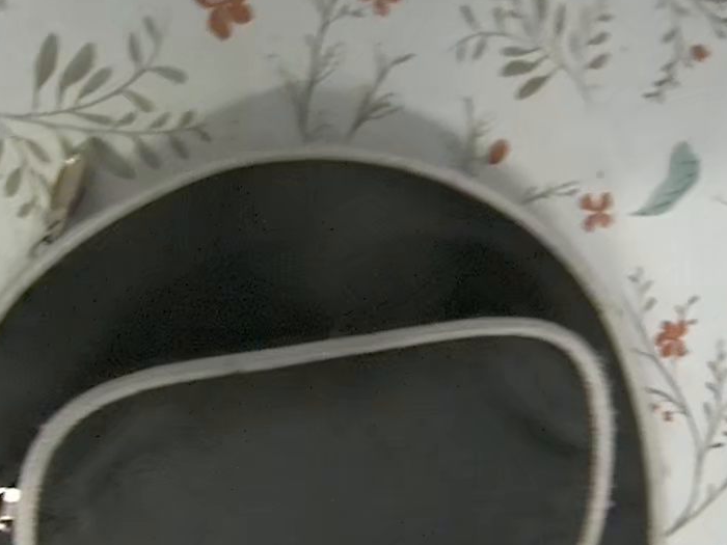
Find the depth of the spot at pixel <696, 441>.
Depth: 24.9 cm.

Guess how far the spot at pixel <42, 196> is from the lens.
19.0 cm, roughly.

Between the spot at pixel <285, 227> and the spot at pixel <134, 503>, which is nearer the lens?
That would be the spot at pixel <134, 503>.

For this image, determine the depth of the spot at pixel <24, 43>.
Somewhere near 19.0 cm.

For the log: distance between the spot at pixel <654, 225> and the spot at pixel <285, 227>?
Around 13.2 cm.

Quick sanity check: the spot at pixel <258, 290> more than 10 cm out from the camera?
Yes.

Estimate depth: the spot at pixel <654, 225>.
I'd say 24.3 cm.

